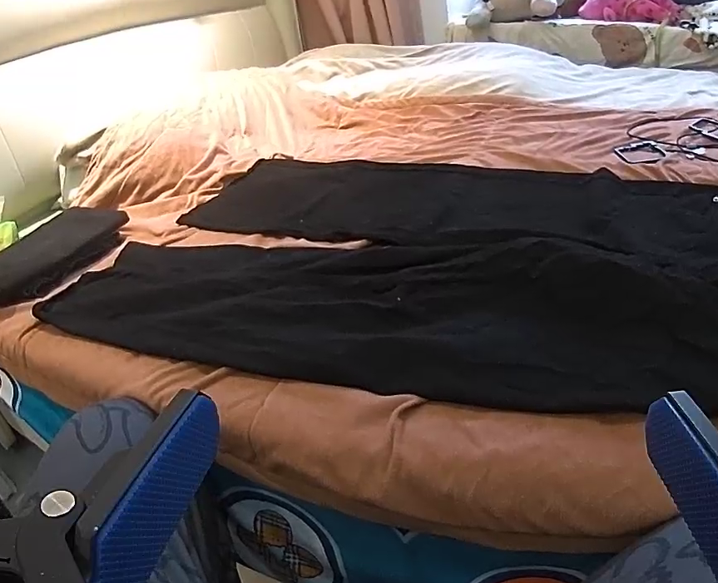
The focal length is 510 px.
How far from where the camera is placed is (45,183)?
93.6 cm

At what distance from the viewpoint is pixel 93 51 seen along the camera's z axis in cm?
102.3

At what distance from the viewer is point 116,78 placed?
109.6 centimetres

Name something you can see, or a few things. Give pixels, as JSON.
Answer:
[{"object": "bed", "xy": [522, 460]}]

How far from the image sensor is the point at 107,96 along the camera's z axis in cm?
107.6

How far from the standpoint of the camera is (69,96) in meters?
0.98
